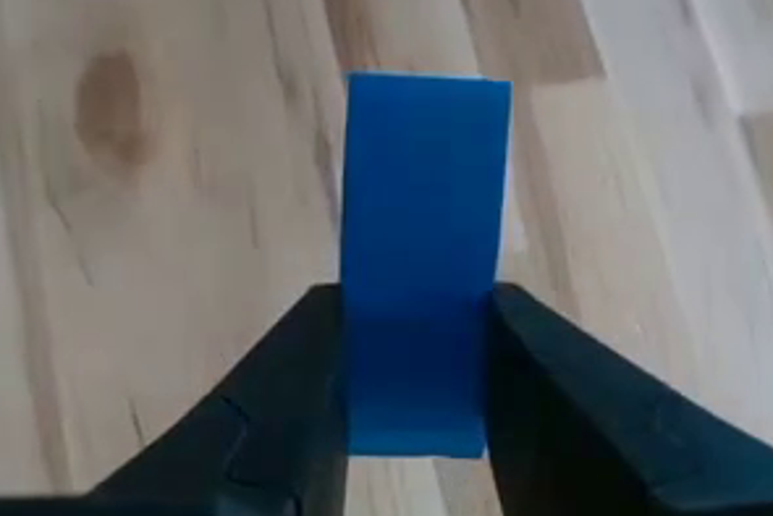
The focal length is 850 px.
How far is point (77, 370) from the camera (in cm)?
20.1
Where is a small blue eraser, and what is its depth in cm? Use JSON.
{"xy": [425, 121], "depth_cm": 9.7}
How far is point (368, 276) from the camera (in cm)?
9.8
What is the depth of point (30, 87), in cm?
21.8
